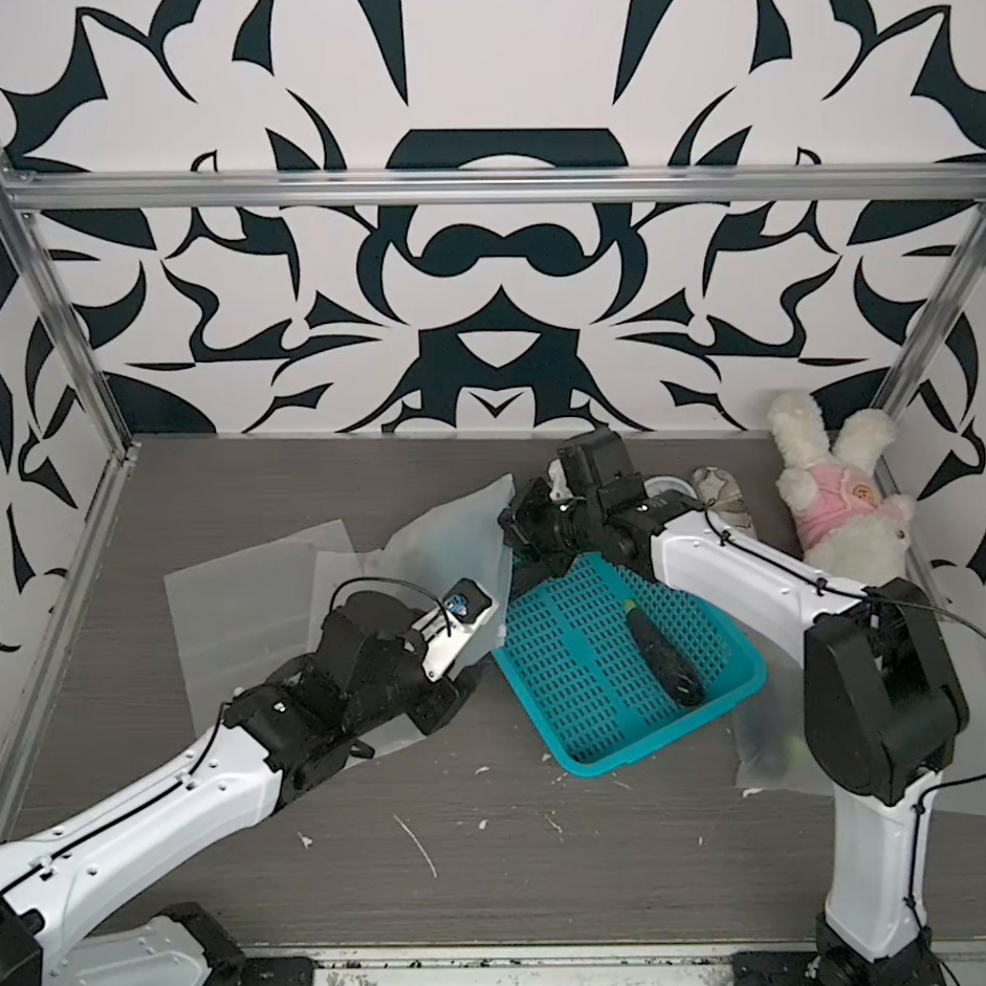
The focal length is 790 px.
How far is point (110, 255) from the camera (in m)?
1.014
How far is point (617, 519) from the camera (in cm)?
71.3
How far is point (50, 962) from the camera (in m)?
0.421
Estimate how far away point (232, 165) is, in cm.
93.4
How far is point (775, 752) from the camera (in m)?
0.884
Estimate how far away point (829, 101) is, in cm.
88.4
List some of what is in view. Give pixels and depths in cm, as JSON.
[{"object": "dark eggplant five", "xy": [677, 673], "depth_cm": 93.1}]
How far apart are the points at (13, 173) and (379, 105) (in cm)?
43.6
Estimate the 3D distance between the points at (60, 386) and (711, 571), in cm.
93.7
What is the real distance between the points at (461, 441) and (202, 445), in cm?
40.1
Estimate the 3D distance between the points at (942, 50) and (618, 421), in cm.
59.5
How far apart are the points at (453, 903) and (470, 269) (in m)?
0.760
